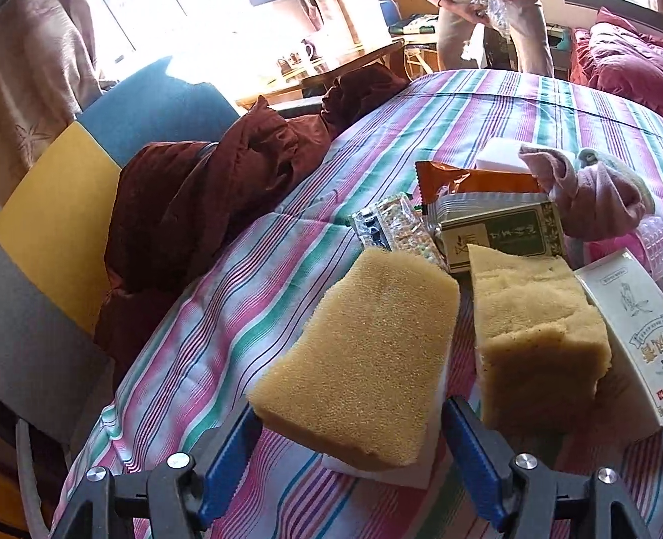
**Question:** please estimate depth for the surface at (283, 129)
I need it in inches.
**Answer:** 13.8 in

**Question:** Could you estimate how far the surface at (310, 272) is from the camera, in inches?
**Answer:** 10.8 in

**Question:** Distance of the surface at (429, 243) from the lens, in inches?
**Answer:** 7.8 in

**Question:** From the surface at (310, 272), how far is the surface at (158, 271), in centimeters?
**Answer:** 20.2 cm

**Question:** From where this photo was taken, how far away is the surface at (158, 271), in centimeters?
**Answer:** 33.5 cm

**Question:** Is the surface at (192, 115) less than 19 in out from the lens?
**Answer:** no

